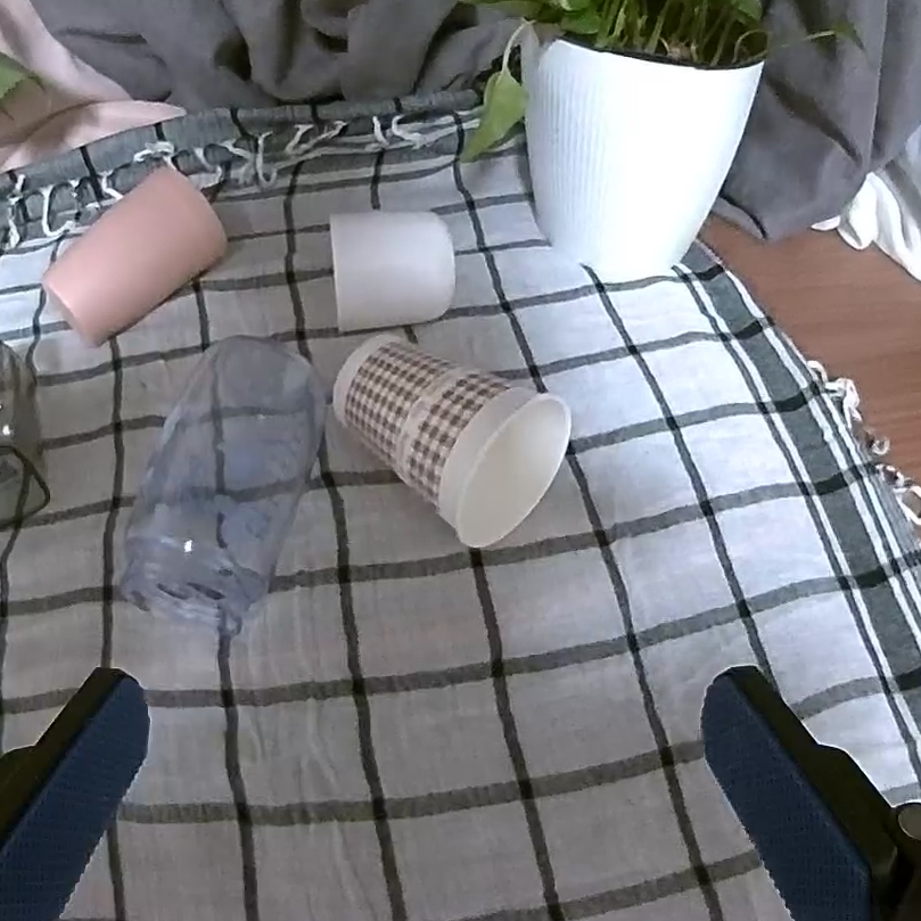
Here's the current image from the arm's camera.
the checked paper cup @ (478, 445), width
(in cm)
5.9 centimetres.
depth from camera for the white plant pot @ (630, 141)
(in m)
0.330 metres.
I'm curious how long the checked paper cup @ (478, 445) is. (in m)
0.107 metres.
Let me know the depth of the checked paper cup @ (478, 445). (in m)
0.270 metres.
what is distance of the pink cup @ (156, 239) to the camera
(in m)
0.381 metres.
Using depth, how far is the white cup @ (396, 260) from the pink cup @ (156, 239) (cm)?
15.0 centimetres.
